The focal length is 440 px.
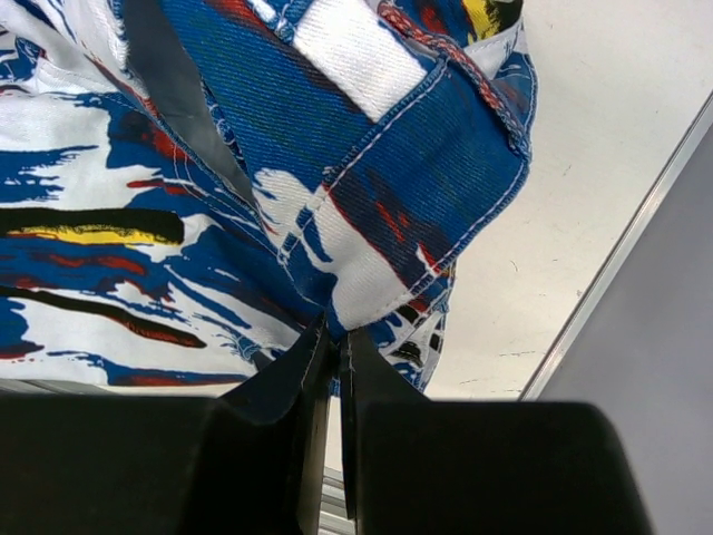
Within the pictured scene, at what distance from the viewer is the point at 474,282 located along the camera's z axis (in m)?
0.28

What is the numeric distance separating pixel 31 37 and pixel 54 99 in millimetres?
30

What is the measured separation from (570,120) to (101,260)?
0.28 metres

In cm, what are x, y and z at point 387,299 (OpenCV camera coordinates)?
(0.8, 0.7, 11.5)

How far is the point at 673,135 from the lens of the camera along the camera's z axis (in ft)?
0.84

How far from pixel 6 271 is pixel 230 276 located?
14.3 cm

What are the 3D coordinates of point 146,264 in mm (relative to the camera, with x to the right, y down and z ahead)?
(-115, -5, 238)

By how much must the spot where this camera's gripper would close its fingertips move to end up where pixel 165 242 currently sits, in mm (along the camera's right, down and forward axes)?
(-97, -34, 85)

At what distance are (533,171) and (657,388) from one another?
0.18 m

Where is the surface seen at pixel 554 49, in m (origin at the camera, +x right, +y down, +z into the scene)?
(0.110, -0.125, 0.241)

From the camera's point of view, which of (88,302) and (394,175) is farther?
(88,302)

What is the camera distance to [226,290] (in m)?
0.23

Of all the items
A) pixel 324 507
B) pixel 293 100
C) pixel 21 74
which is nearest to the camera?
pixel 293 100

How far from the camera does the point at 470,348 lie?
0.988 feet

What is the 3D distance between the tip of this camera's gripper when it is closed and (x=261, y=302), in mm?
91

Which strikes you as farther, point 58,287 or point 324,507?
point 324,507

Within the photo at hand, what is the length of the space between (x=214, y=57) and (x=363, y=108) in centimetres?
3.6

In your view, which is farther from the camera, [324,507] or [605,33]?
[324,507]

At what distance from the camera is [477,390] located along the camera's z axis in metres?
0.31

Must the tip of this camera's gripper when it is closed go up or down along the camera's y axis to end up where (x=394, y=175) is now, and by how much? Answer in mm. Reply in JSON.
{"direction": "up", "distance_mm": 40}

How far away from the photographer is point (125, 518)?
3.0cm

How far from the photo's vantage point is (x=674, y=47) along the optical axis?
0.24 meters

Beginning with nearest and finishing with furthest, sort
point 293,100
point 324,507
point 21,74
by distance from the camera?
point 293,100, point 21,74, point 324,507

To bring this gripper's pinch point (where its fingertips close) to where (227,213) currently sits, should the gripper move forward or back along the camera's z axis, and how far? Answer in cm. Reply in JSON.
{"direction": "forward", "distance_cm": 7.6}

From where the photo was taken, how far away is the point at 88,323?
0.26 meters

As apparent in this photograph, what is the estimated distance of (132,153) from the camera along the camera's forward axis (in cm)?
23.6

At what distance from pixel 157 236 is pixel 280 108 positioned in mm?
165
